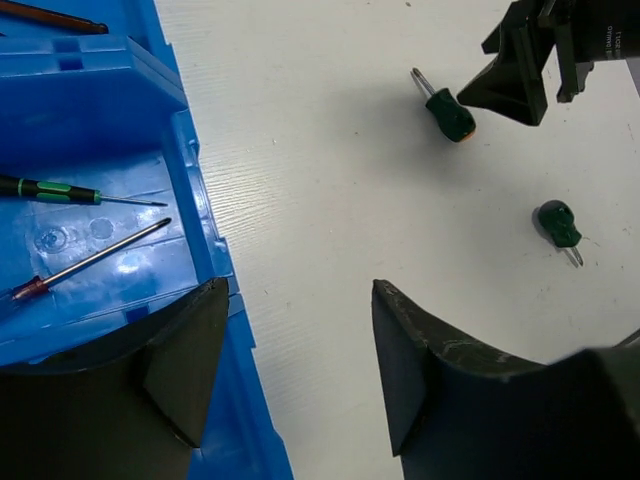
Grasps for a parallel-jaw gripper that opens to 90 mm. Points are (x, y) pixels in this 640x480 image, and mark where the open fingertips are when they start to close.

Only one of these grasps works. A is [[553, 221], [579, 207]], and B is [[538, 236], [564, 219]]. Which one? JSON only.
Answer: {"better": "B", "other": "finger_hits_object"}

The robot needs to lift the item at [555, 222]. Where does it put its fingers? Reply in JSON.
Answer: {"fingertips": [[533, 205], [568, 250]]}

